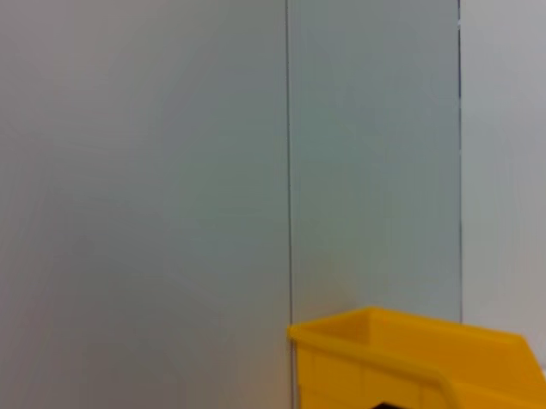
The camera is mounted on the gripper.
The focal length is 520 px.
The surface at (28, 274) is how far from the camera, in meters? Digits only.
0.363

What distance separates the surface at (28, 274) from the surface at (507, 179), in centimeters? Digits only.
66.8

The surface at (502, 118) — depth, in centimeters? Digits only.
78.1

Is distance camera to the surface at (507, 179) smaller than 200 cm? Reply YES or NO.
YES.

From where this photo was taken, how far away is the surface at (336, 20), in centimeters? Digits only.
61.0

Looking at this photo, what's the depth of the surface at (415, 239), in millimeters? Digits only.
731

